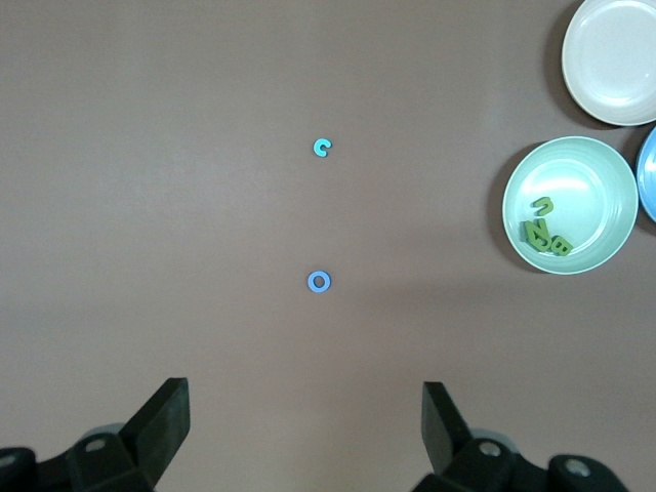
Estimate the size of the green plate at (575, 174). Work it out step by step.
Real size ≈ 19.8 cm
Opposite edges: (538, 268), (601, 142)
Size in pixels = √((601 − 538)² + (268 − 142)²) = 141 px
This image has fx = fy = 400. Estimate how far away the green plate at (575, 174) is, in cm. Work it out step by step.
Depth = focal length × real size / size in pixels = 400 × 19.8 / 141 = 56.2 cm
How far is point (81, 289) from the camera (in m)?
0.595
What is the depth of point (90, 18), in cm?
55.1
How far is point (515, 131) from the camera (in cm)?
57.9
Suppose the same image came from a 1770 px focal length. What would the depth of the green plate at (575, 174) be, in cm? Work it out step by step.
Depth = focal length × real size / size in pixels = 1770 × 19.8 / 141 = 248.6 cm
